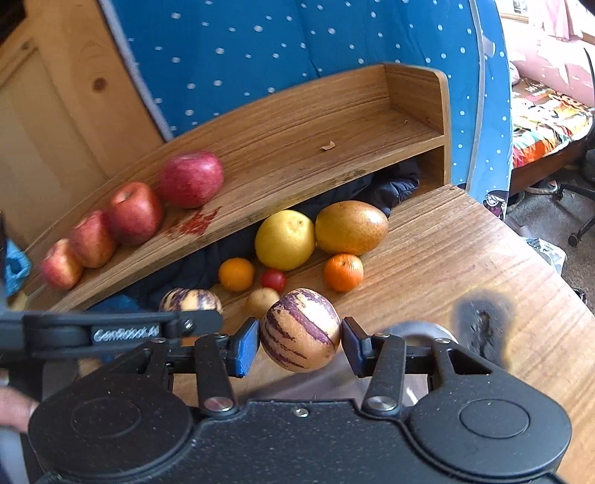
Before the grasp: does the yellow fruit near (286, 242) fit within a 2.6cm grip aperture? Answer in JSON.
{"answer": false}
Camera distance of the yellow fruit near (286, 242)? (in centimeters) Answer in JSON.
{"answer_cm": 24.5}
